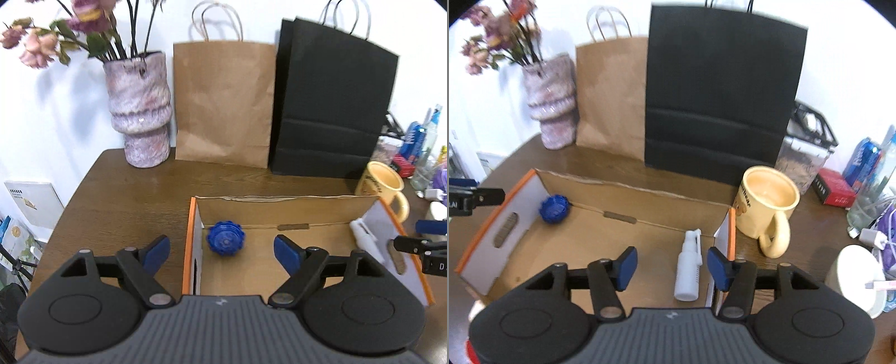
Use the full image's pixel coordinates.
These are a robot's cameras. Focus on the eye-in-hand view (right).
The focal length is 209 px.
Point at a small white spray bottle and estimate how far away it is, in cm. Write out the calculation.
Location: (689, 268)
Endpoints: (677, 264), (700, 266)
Size in the image = √((700 − 677)² + (266 − 264)²) = 23 px
True size ≈ 2.8 cm
Depth = focal length × true size / size in the image = 209 × 2.8 / 23 = 25.4 cm
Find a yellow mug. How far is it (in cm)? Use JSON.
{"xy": [768, 205], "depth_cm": 26.0}
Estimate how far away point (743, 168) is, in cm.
37.2
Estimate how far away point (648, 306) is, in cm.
23.1
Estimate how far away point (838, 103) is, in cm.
30.8
